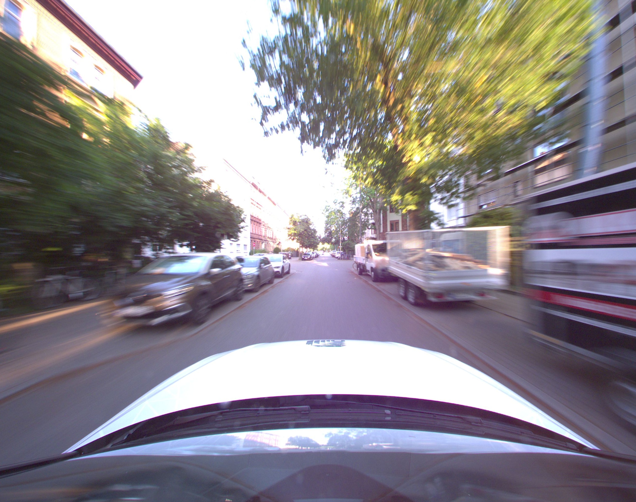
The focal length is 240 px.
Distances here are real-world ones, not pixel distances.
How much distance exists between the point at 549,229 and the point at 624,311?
42.2 inches

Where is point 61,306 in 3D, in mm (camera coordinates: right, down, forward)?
(-7383, 1600, 6747)

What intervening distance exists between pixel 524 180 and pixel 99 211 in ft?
67.3

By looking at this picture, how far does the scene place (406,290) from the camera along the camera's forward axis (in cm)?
727

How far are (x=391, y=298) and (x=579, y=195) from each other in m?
5.83

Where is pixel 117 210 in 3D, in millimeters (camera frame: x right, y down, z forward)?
(-7684, -1463, 8916)

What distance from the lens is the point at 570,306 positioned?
8.74 feet

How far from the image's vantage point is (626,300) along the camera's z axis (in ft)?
6.93

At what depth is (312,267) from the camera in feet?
80.3

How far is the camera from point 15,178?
18.7 feet

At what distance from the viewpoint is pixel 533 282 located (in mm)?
3094

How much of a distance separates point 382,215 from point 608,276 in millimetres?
49245

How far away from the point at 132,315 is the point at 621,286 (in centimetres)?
669

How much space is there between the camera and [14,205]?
5908 millimetres

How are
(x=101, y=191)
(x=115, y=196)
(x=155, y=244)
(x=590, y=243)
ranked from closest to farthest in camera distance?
(x=590, y=243) < (x=101, y=191) < (x=115, y=196) < (x=155, y=244)

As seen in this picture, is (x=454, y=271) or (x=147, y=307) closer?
(x=147, y=307)

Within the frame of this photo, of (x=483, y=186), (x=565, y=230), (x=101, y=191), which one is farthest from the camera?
(x=483, y=186)

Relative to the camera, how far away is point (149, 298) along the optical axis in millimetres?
4503

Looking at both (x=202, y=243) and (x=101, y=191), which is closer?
(x=101, y=191)

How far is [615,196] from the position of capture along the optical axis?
2.20 m

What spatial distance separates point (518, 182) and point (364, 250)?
10695 millimetres

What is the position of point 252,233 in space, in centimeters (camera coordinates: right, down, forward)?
(-1410, -328, 4815)

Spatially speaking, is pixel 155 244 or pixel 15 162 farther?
pixel 155 244
